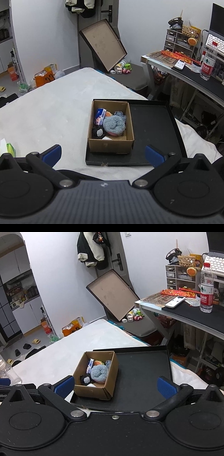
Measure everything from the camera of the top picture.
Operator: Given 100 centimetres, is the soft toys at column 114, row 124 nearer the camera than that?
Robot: Yes
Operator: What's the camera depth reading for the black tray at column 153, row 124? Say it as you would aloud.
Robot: Fifty-six centimetres
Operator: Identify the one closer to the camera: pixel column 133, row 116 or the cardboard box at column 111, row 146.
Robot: The cardboard box at column 111, row 146
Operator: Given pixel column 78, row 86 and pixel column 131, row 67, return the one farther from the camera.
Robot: Pixel column 131, row 67
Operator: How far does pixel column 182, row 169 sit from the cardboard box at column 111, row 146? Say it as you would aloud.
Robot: Thirty-three centimetres
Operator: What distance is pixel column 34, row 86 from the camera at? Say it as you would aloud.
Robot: One hundred thirty-one centimetres
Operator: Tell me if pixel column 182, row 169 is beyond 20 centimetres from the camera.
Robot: No
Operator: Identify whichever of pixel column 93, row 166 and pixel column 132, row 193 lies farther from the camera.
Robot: Pixel column 93, row 166
